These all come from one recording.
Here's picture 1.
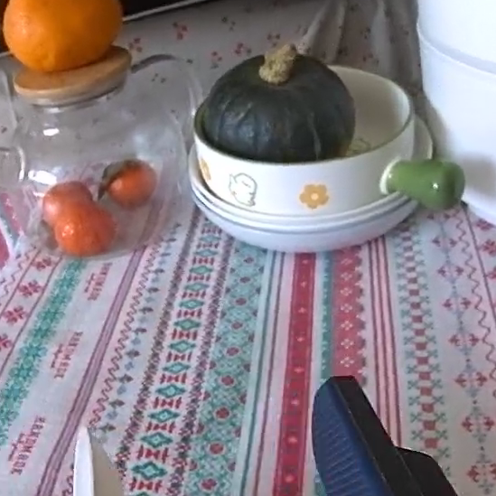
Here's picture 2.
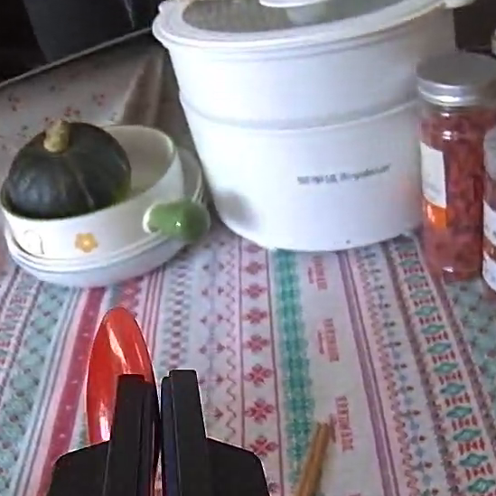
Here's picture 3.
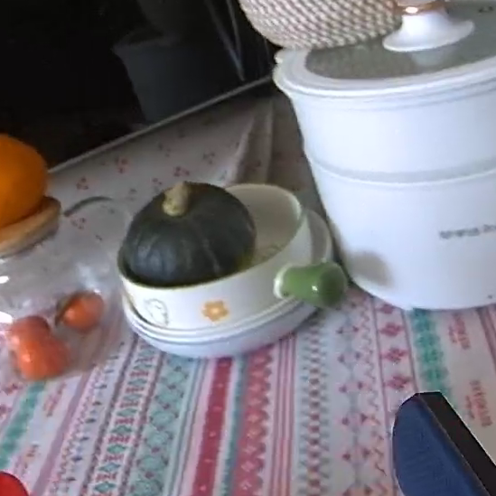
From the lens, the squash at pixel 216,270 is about 19.0 inches away.
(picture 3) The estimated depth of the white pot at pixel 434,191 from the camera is 15.6 inches.
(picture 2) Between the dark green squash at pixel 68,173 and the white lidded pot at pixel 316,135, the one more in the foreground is the white lidded pot.
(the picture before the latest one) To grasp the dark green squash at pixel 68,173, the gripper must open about 3.9 inches.
